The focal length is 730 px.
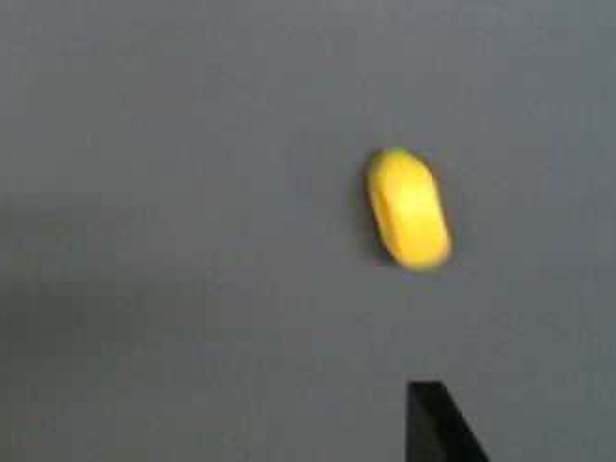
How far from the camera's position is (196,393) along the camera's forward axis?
581 millimetres

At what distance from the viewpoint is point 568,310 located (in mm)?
611

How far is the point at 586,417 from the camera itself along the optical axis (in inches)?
25.31

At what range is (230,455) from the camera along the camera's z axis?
0.601m

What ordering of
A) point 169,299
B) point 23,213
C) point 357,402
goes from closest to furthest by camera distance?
point 23,213
point 169,299
point 357,402

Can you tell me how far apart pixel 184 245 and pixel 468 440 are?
0.439 meters

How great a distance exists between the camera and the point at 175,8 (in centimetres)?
49.2

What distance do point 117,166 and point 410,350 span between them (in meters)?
0.272

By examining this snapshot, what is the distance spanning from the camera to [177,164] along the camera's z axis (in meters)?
0.525

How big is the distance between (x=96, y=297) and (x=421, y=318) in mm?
253

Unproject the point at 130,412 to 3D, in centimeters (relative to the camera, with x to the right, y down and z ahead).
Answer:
(-14.1, 14.2, 57.7)

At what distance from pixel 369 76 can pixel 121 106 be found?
18.2 centimetres

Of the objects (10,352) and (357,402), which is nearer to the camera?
(10,352)

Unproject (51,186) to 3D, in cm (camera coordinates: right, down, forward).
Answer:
(-18.8, -3.2, 51.5)

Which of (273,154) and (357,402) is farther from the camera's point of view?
(357,402)

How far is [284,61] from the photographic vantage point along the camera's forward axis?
51.5cm

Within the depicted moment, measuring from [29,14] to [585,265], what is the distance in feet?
1.526

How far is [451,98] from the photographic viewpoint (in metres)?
0.544

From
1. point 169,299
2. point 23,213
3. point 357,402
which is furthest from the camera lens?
point 357,402

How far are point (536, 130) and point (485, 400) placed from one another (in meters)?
0.224

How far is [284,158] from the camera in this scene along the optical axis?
537mm

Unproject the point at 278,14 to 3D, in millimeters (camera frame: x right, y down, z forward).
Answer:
(-21, -155, 505)

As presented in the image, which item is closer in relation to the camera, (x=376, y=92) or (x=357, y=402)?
(x=376, y=92)
